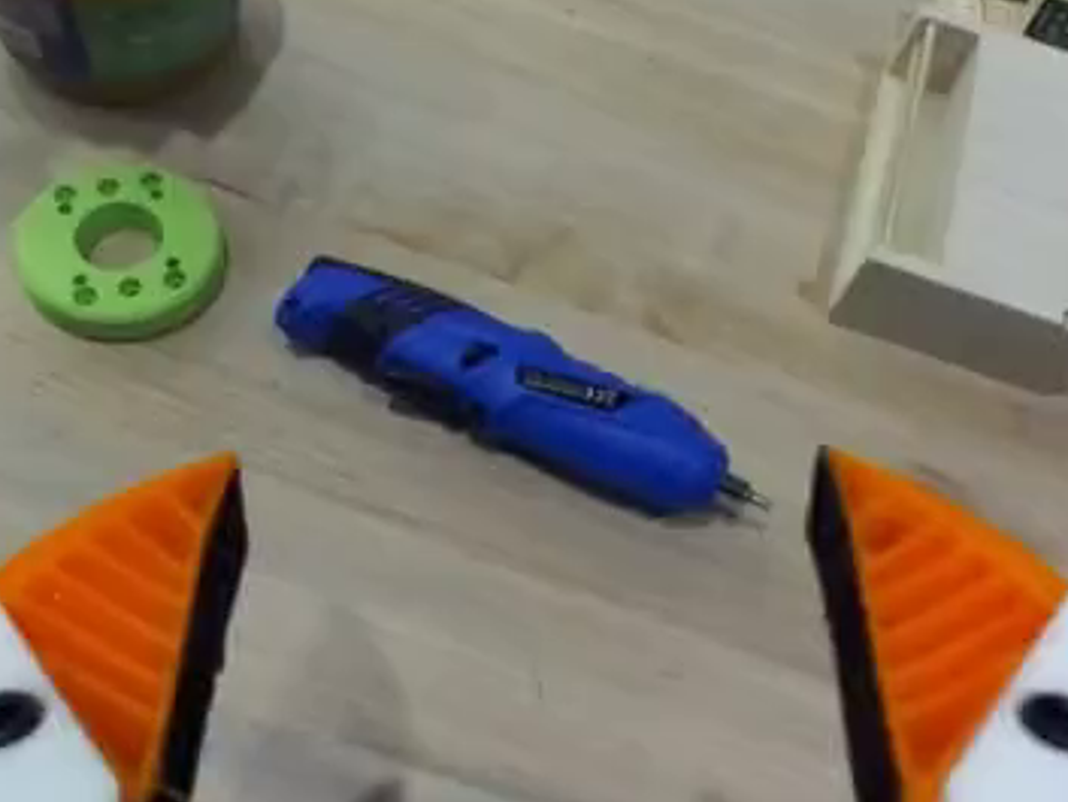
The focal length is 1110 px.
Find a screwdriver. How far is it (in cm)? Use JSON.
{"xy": [506, 388], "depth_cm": 46.0}
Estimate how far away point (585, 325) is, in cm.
52.9
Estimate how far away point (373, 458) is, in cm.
48.2
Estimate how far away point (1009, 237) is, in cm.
51.9
